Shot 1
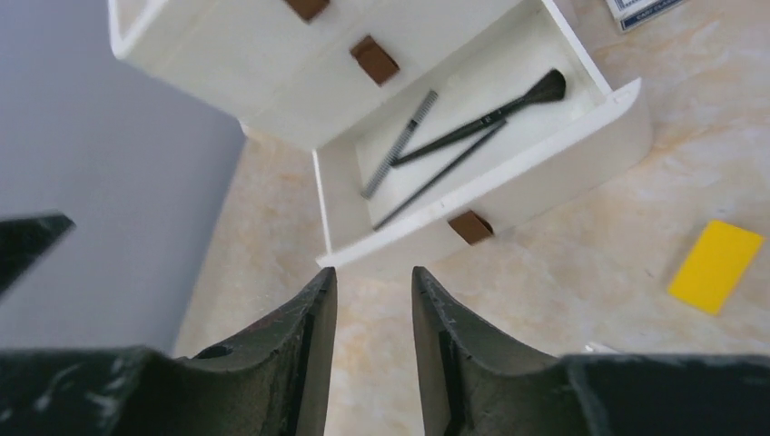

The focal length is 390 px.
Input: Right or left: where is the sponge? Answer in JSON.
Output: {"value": "right"}
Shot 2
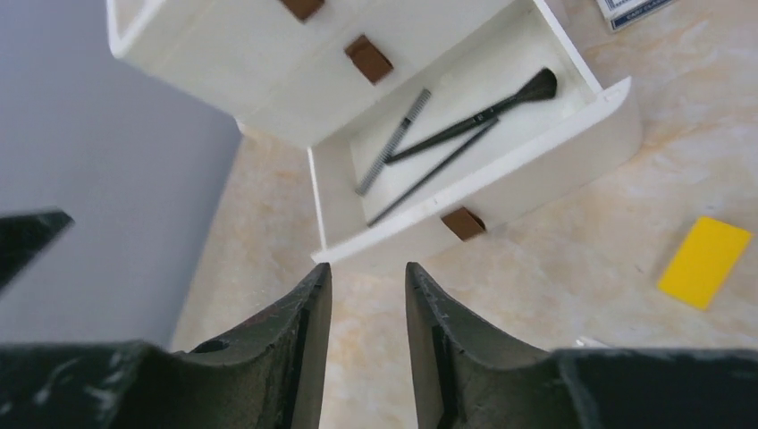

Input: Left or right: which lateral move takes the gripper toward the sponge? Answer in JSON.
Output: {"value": "right"}
